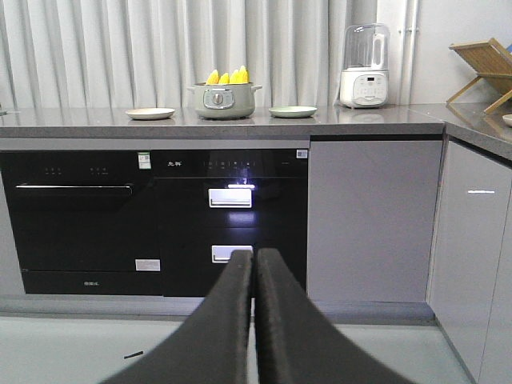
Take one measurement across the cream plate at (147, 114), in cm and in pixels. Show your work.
True size ≈ 18.4 cm
Opposite edges: (126, 114), (172, 114)
Size in the image = 172 − 126 = 46 px
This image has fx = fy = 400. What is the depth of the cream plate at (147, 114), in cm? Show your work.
Depth = focal length × true size ÷ size in the image = 400 × 18.4 ÷ 46 = 160.0 cm
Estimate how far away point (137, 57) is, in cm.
196.8
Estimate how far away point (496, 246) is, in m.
1.05
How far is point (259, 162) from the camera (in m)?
1.45
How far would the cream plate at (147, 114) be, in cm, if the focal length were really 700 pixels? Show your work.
Depth = focal length × true size ÷ size in the image = 700 × 18.4 ÷ 46 = 280.0 cm
